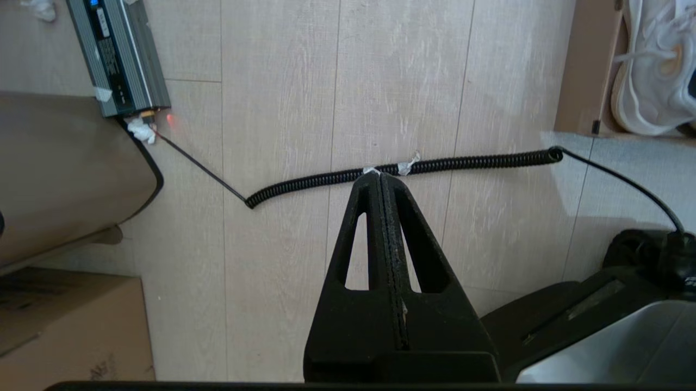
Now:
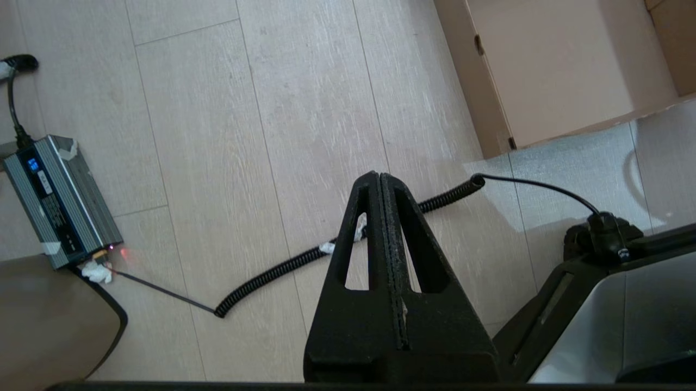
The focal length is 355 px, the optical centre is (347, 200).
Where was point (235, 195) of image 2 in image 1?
[291, 92]
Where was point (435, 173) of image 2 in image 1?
[507, 130]
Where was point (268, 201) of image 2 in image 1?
[324, 108]
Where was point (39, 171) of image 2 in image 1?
[98, 9]
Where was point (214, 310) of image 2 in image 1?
[245, 200]
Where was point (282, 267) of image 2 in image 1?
[320, 178]
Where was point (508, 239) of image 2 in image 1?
[555, 219]
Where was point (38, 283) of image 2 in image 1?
[87, 126]
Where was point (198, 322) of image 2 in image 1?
[228, 205]
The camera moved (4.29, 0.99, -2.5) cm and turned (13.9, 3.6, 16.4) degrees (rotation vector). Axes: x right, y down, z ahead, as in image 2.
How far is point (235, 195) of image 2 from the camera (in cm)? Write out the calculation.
Match in image 1: (291, 92)
Lens distortion: small
Corrected for the turn = (291, 92) rotated by (-13.9, -3.6, -16.4) degrees = (255, 202)
Parallax in x = 255 - 235 = 20 px
Pixels from centre = 255 - 347 = -92 px
Depth = (focal length * move right - pixels from centre * move ahead) / parallax = (355 * 4.29 - (-92) * (-2.5)) / 20 = (1522.95 - 230) / 20 = 1292.95 / 20 = 64.6 cm
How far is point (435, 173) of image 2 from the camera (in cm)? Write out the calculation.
Match in image 1: (507, 130)
Lens distortion: small
Corrected for the turn = (507, 130) rotated by (-13.9, -3.6, -16.4) degrees = (464, 180)
Parallax in x = 464 - 435 = 29 px
Pixels from centre = 464 - 347 = 117 px
Depth = (focal length * move right - pixels from centre * move ahead) / parallax = (355 * 4.29 - 117 * (-2.5)) / 29 = (1522.95 - (-292.5)) / 29 = 1815.45 / 29 = 62.6 cm
